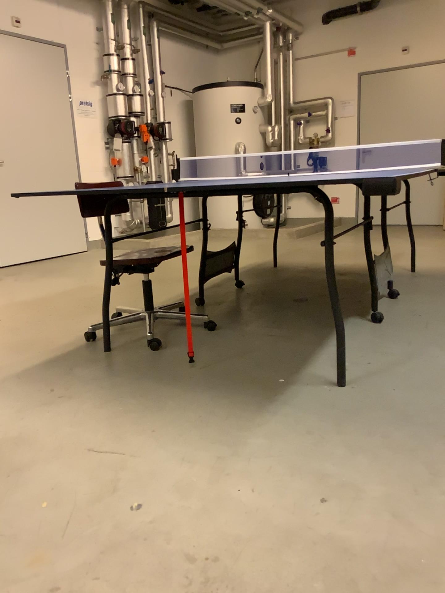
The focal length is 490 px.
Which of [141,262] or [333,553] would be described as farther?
[141,262]

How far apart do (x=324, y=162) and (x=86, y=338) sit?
1528 mm

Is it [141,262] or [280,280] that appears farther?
[280,280]

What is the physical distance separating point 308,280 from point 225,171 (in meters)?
1.06

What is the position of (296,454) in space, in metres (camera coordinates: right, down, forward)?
(0.21, 0.46, 1.38)

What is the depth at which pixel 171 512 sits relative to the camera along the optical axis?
1170 millimetres

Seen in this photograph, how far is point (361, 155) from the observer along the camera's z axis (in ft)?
8.55

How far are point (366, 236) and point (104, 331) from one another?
1398mm

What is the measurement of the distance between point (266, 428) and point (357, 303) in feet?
5.12

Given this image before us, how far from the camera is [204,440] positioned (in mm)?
1485

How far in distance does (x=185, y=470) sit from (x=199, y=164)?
227 centimetres

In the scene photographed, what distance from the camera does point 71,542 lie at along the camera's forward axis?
1.08 m

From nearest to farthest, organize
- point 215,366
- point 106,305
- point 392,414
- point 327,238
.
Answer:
1. point 392,414
2. point 327,238
3. point 215,366
4. point 106,305

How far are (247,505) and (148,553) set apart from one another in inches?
10.3

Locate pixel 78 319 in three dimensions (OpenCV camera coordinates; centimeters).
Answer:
(-84, 17, 288)

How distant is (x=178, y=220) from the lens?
2502 mm

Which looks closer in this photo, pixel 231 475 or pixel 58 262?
pixel 231 475

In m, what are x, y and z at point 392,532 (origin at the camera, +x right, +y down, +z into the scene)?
(0.37, 0.53, 1.07)

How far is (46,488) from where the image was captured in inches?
50.2

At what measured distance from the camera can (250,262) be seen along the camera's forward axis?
427 centimetres

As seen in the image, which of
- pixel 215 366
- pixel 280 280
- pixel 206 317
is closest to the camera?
pixel 215 366

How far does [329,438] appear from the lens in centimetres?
146

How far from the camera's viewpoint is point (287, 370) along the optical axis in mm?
1981
